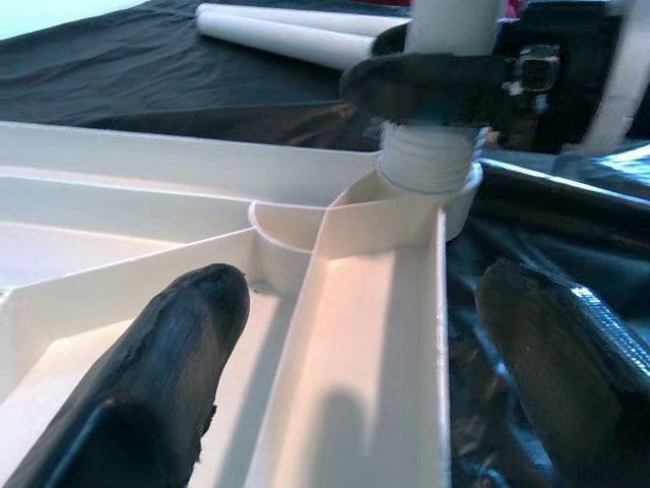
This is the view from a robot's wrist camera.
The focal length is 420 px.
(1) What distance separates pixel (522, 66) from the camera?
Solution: Roughly 15.6 cm
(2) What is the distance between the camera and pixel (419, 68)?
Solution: Roughly 16.3 cm
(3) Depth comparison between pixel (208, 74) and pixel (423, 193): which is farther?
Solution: Pixel (208, 74)
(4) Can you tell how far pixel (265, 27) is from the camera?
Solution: Roughly 45.0 cm
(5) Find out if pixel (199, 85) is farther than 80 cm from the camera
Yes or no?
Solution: No
